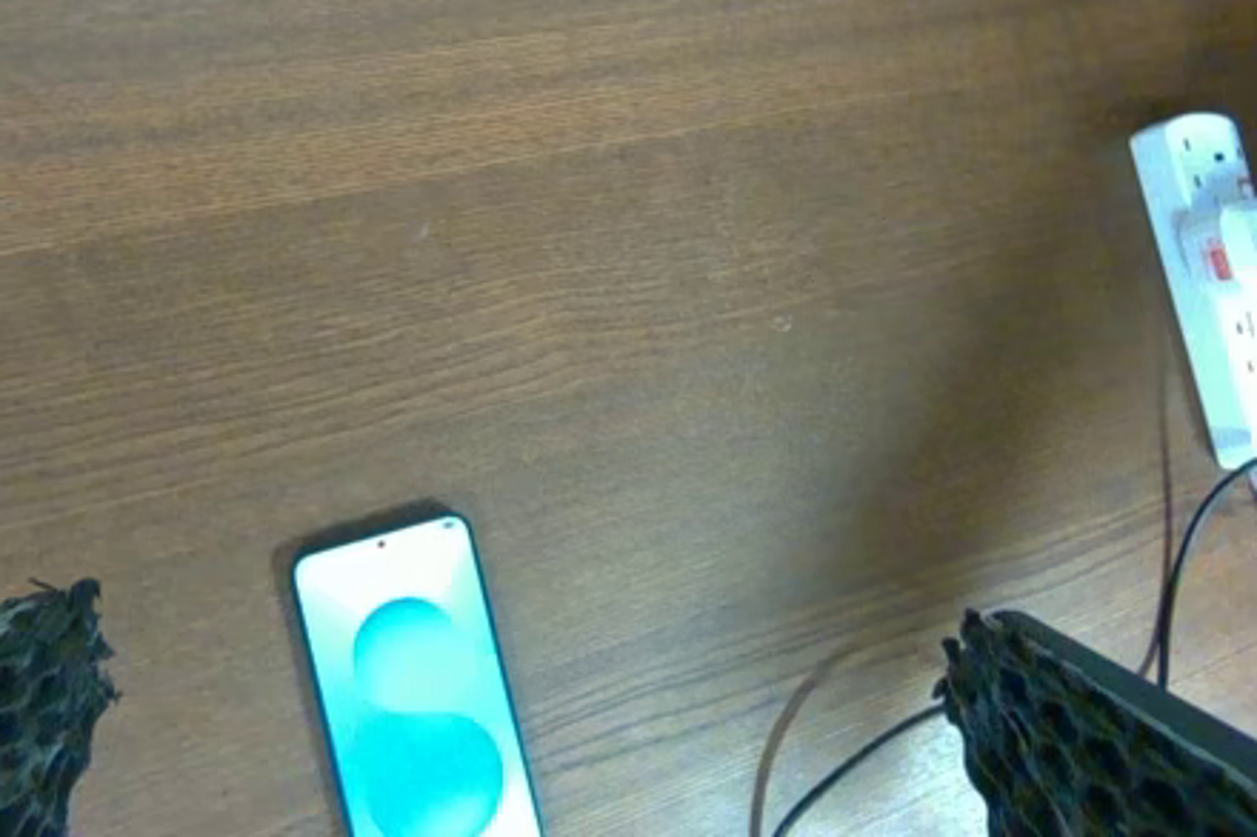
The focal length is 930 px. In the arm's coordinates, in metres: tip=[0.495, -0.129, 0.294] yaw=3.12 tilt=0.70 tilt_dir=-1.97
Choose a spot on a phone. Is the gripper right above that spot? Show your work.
Phone: pixel (418, 712)
Where the gripper would land: (319, 537)
Gap right in the image ≈ 0.042 m
Gap up in the image ≈ -0.069 m
Image right, in the arm's axes = (cos(yaw), sin(yaw)) = (cos(3.12), sin(3.12)) = (-1.000, 0.022)
Image up, in the arm's axes = (-sin(yaw), cos(yaw)) = (-0.022, -1.000)
Move = gap right · image right + gap up · image up = 0.042 · (-1.000, 0.022) + (-0.069) · (-0.022, -1.000) = (-0.040, 0.070) m
New position = tip + move = (0.495, -0.129) + (-0.040, 0.070) = (0.455, -0.059) m
Distance to move = √((-0.040)² + 0.070²) = 0.081 m
Lined up (within 0.02 m)? 0.081 ≥ 0.02, so no
